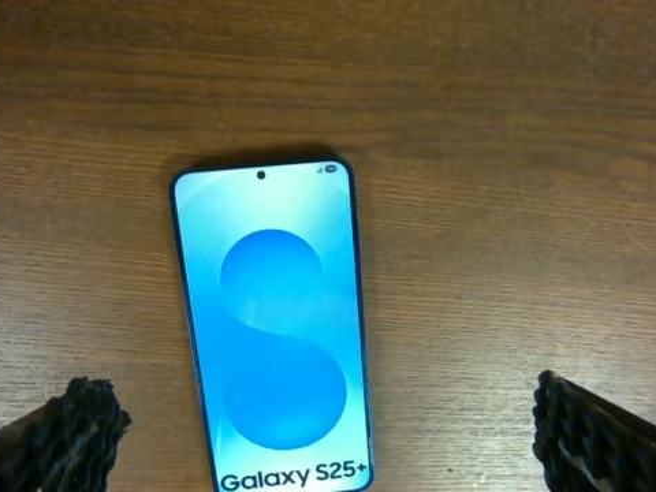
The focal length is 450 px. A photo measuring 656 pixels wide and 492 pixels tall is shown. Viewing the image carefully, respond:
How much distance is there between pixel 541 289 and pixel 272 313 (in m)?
0.128

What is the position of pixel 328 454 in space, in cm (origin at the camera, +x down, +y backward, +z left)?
(9.8, -20.7, 0.0)

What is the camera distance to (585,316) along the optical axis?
216 mm

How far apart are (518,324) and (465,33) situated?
136 millimetres

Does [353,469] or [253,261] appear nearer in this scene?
[253,261]

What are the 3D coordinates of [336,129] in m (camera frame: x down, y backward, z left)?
(-0.050, -0.191, -0.004)

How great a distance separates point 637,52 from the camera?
196mm

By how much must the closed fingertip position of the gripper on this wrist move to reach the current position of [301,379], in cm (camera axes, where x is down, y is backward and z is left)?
(2.6, -10.4, 1.2)

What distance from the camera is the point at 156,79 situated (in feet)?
0.596

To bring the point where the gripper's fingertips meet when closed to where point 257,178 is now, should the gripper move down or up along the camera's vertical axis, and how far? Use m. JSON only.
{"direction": "up", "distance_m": 0.062}

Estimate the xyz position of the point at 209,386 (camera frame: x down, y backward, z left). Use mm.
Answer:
(62, -197, 52)

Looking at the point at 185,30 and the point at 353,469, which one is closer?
the point at 185,30

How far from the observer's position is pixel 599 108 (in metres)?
0.199

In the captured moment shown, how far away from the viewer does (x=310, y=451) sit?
20.6 centimetres

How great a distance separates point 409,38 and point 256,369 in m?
0.158

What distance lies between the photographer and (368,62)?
0.615ft

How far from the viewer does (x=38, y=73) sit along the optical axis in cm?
17.8

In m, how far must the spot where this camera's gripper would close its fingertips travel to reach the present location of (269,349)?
0.104

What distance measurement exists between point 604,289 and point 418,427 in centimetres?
11.3

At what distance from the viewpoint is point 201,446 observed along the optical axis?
21.1cm

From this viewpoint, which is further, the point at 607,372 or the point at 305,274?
the point at 607,372

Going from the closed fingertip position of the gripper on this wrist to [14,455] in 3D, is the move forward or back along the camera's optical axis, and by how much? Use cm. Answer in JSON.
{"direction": "back", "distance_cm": 3.0}

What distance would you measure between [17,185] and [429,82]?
0.179m

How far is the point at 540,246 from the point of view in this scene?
20.8 cm

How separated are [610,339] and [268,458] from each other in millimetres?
177
